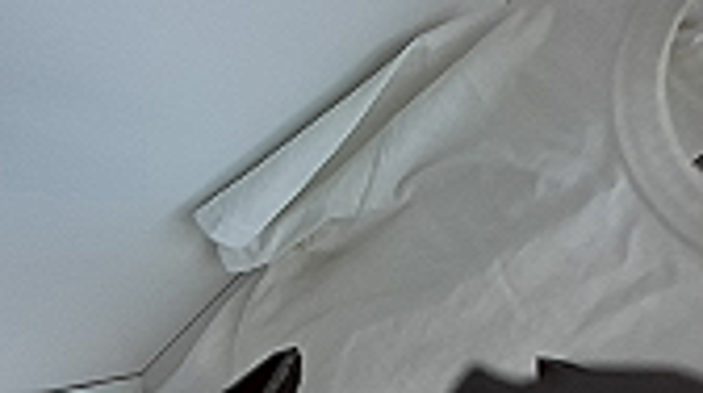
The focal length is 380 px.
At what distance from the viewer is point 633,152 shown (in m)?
0.214

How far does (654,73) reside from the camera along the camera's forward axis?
0.212m

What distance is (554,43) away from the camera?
24.6cm

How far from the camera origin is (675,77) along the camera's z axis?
0.717 feet

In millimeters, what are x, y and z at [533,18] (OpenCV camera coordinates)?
(126, -128, 252)

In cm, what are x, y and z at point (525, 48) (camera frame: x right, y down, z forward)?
(12.2, -10.9, 25.5)

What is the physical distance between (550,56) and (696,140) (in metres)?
0.096

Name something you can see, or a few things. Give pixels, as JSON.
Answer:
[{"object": "garment", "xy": [504, 236]}]

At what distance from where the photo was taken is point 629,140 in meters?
0.215

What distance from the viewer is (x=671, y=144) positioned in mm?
204

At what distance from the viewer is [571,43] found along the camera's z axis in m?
0.240

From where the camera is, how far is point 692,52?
21.7 centimetres
